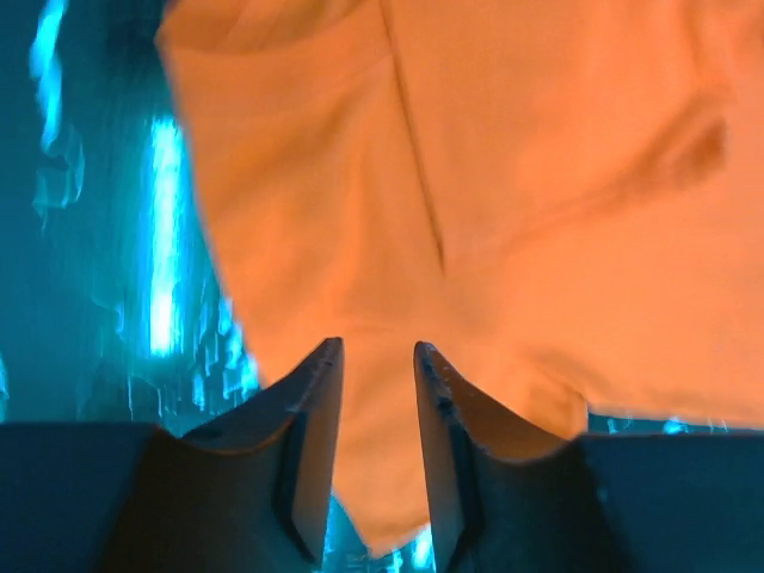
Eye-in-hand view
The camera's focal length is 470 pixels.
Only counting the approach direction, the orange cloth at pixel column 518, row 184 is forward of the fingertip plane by 100 mm.
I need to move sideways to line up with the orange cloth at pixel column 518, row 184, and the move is 65 mm right.
